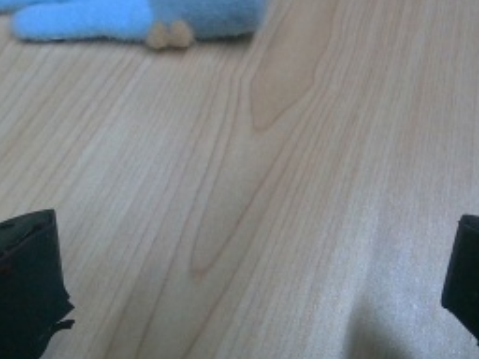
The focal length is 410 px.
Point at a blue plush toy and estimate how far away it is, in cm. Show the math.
Location: (161, 17)
Edges: (14, 19), (261, 19)
Size in pixels = 261 - 14 = 247 px
True size ≈ 10.2 cm
Depth = focal length * true size / size in pixels = 410 * 10.2 / 247 = 16.9 cm
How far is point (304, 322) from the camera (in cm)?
11.1
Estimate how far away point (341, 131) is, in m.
0.14
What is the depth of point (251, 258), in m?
0.12
